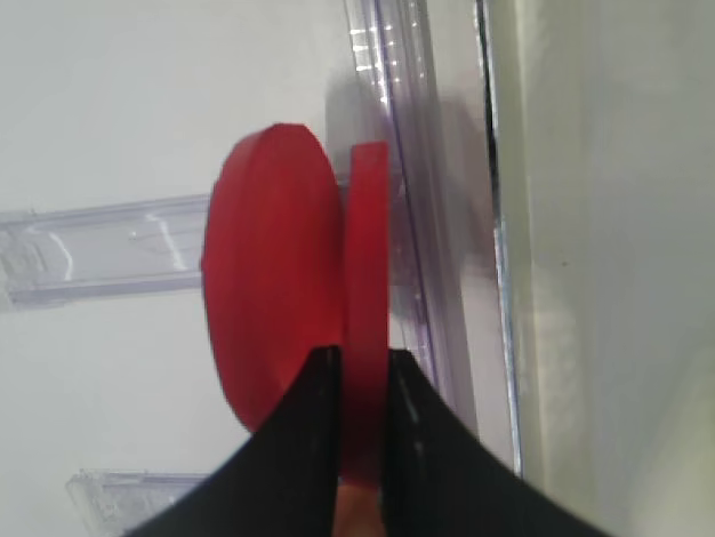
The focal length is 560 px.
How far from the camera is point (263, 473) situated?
0.074 meters

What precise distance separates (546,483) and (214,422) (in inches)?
5.26

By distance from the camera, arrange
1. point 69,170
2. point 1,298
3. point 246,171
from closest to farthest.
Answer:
point 246,171 → point 69,170 → point 1,298

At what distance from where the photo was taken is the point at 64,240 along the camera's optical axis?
0.690ft

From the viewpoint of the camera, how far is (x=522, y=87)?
15.5cm

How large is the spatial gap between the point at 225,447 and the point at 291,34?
169 millimetres

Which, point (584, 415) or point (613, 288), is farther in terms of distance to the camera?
point (584, 415)

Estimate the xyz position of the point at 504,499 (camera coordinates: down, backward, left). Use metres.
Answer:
(0.027, -0.067, -0.017)

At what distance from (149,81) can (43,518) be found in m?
0.236

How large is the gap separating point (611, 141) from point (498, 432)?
10.9 cm

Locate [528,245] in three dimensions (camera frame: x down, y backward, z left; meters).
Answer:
(-0.007, -0.176, -0.054)

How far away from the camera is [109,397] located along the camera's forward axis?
0.243 metres

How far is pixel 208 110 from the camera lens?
176mm

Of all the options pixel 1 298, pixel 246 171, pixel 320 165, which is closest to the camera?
pixel 246 171

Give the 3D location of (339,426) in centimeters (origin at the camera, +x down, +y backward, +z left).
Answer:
(2.8, -10.3, 0.3)

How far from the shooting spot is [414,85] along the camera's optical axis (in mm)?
159

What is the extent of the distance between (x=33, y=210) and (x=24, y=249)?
0.018 m

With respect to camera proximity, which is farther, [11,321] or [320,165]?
[11,321]

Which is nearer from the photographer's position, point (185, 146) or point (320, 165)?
point (320, 165)

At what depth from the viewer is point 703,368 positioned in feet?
0.599

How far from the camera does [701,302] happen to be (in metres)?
0.172

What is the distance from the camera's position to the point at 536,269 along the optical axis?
179mm

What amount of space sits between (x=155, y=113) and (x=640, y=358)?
17.6cm
